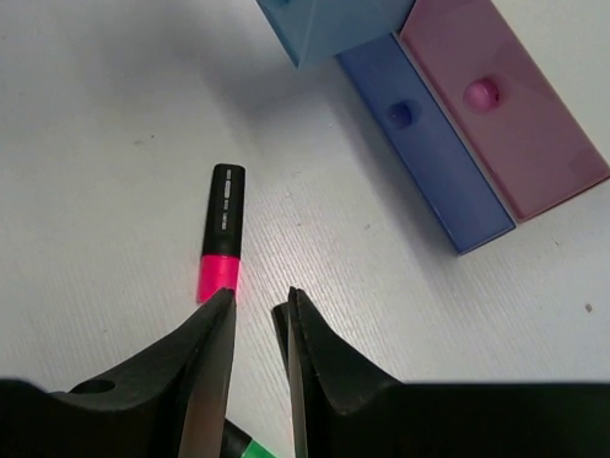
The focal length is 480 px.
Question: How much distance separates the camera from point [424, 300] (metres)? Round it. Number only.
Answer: 0.36

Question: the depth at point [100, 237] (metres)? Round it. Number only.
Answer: 0.34

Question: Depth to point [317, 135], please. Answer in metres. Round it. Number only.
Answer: 0.39

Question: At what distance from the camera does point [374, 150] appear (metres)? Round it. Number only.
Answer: 0.40

